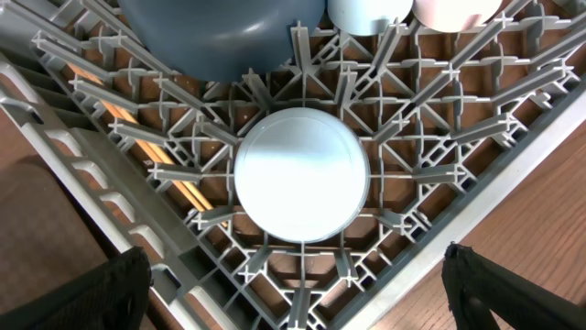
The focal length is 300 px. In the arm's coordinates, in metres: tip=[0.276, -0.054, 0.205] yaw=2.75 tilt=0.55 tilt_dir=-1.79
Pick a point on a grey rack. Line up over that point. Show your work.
Grey rack: pixel (58, 115)
Going straight down, the gripper lands at: (309, 230)
Offset right in the picture ≈ -0.247 m
Offset up in the picture ≈ 0.103 m
Picture right, in the arm's axes = (cos(yaw), sin(yaw)) = (cos(2.75), sin(2.75)) = (-0.924, 0.382)
Picture up, in the arm's axes = (-sin(yaw), cos(yaw)) = (-0.382, -0.924)
Move = offset right × picture right + offset up × picture up = -0.247 × (-0.924, 0.382) + 0.103 × (-0.382, -0.924) = (0.189, -0.190) m
Target = tip + move = (0.276, -0.054) + (0.189, -0.190) = (0.465, -0.244) m
Length of the move = √(0.189² + (-0.190)²) = 0.268 m
Already lined up (within 0.02 m)? 0.268 ≥ 0.02, so no
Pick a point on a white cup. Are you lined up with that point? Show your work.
White cup: pixel (446, 15)
Going straight down, the gripper lands at: (309, 230)
Offset right in the picture ≈ 0.115 m
Offset up in the picture ≈ 0.175 m
Picture right, in the arm's axes = (cos(yaw), sin(yaw)) = (cos(2.75), sin(2.75)) = (-0.924, 0.382)
Picture up, in the arm's axes = (-sin(yaw), cos(yaw)) = (-0.382, -0.924)
Move = offset right × picture right + offset up × picture up = 0.115 × (-0.924, 0.382) + 0.175 × (-0.382, -0.924) = (-0.173, -0.118) m
Target = tip + move = (0.276, -0.054) + (-0.173, -0.118) = (0.103, -0.172) m
Length of the move = √((-0.173)² + (-0.118)²) = 0.209 m
Lined up (within 0.02 m)? 0.209 ≥ 0.02, so no
